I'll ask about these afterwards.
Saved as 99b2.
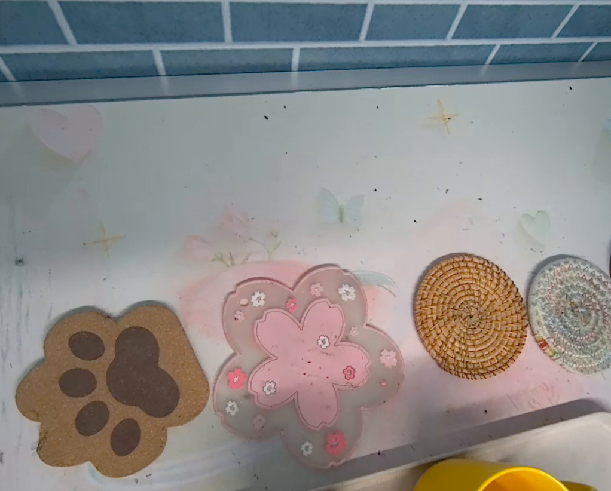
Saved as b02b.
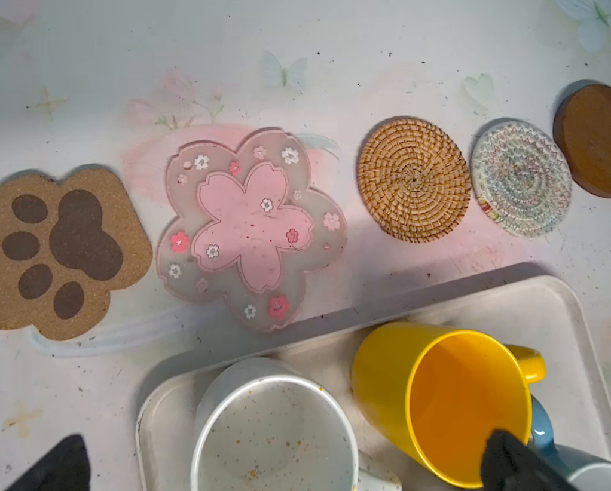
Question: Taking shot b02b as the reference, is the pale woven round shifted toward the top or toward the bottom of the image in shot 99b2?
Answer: Toward the bottom

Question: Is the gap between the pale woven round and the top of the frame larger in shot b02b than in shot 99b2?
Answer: No

